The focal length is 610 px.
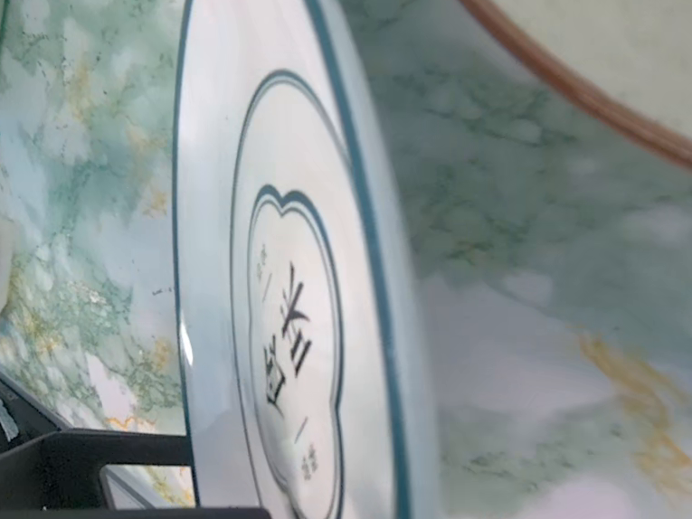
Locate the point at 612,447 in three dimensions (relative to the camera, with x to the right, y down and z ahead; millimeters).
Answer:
(52, 35, 124)

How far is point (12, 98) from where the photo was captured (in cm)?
27.6

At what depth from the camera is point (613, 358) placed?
0.12m

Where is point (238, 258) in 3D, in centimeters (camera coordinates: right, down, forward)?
(-2.4, 0.0, 13.2)

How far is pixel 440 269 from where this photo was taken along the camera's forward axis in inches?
5.43

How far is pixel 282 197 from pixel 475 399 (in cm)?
7.0

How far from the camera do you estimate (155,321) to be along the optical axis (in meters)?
0.24

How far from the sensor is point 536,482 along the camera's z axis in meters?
0.14

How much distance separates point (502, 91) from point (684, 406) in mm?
62

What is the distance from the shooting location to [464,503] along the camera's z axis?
0.15 metres

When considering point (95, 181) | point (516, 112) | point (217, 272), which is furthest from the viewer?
point (95, 181)

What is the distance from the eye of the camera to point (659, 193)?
105 mm

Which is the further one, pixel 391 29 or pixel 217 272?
pixel 217 272

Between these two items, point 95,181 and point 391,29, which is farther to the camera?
point 95,181

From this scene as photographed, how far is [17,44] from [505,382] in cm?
24.4

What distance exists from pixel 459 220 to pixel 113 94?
144 millimetres

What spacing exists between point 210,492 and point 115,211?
116 mm

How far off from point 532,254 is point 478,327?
0.070 ft

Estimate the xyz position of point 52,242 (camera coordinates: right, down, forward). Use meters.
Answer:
(-0.145, -0.008, 0.290)

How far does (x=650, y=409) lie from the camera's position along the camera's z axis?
0.12 meters

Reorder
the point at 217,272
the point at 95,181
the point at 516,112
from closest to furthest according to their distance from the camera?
1. the point at 516,112
2. the point at 217,272
3. the point at 95,181

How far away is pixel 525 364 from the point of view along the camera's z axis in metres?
0.13
